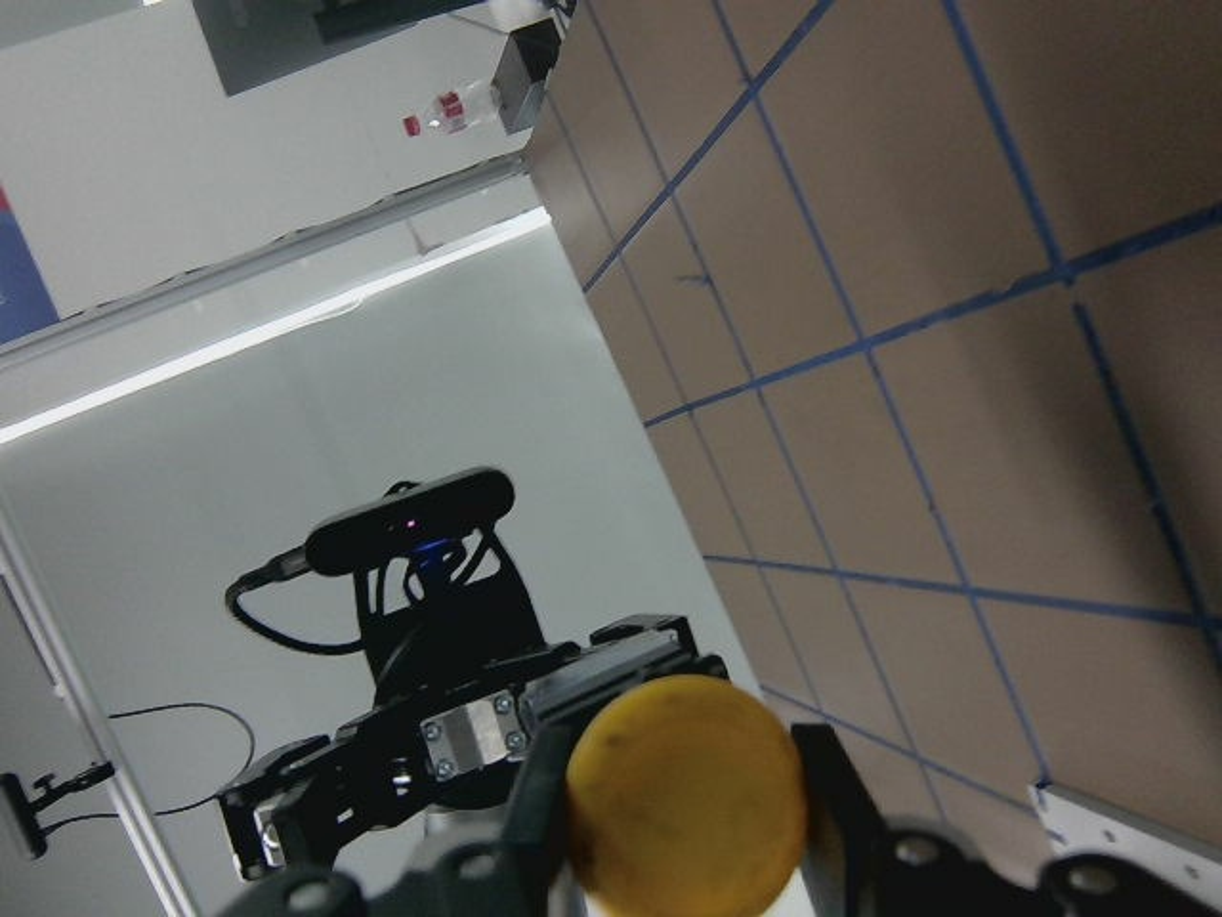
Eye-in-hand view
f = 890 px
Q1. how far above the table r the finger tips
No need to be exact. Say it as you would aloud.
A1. sixteen inches

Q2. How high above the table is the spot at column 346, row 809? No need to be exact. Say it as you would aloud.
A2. nineteen inches

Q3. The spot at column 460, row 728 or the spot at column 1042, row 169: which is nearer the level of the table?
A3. the spot at column 1042, row 169

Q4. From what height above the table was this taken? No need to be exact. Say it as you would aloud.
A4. seventeen inches

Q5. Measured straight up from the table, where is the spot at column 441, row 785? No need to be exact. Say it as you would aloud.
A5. eighteen inches

